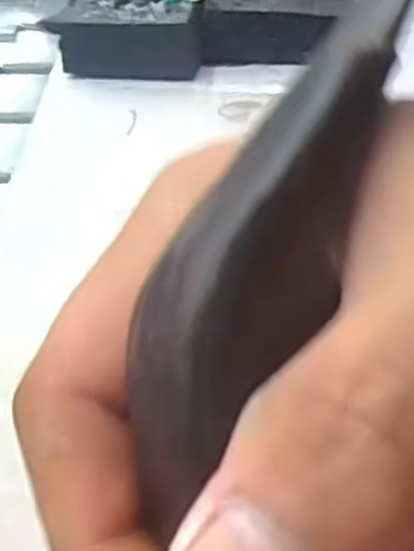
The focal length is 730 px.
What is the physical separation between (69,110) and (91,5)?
0.199 feet

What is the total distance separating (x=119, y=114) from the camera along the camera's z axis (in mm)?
391

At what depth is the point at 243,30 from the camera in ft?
1.310

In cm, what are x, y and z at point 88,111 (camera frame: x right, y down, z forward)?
(-6.4, -9.0, 39.9)

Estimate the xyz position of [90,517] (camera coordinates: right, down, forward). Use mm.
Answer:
(-17, 35, 110)

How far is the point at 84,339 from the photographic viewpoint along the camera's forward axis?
0.385 ft

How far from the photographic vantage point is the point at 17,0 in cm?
64.1

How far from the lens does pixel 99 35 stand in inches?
15.51

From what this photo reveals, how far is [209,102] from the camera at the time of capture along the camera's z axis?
39.5cm

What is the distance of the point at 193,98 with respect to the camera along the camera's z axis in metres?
0.395

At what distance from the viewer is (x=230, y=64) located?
41.0cm

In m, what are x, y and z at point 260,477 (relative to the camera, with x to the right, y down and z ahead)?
(0.006, 0.023, 0.085)

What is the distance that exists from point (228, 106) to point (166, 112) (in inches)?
1.29

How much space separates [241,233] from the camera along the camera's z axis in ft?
0.318
